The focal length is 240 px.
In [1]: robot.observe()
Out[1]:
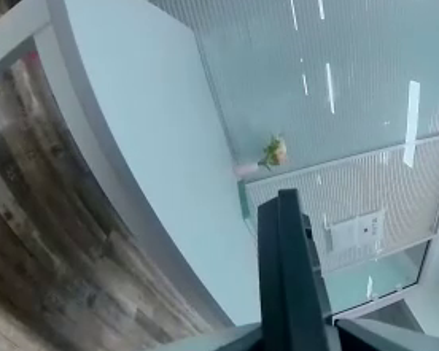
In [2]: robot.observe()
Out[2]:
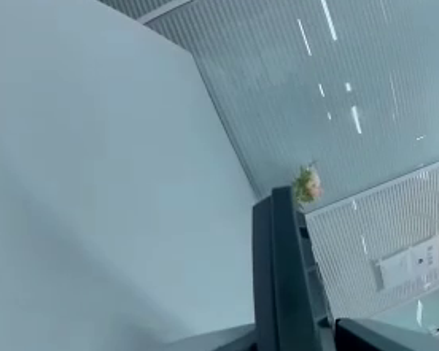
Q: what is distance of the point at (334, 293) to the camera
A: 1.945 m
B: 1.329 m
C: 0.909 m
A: B
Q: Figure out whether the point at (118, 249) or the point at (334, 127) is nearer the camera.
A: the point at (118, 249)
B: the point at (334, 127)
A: A
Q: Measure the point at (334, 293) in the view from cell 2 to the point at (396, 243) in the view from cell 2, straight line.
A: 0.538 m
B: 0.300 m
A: A
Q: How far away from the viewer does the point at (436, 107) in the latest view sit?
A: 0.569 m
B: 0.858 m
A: B
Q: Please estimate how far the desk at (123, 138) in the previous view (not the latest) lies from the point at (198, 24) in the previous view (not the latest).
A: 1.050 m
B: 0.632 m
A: A
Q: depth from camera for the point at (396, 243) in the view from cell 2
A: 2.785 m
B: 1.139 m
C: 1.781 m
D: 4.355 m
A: B
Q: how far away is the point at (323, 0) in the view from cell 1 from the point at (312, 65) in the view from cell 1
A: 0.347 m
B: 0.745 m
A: A
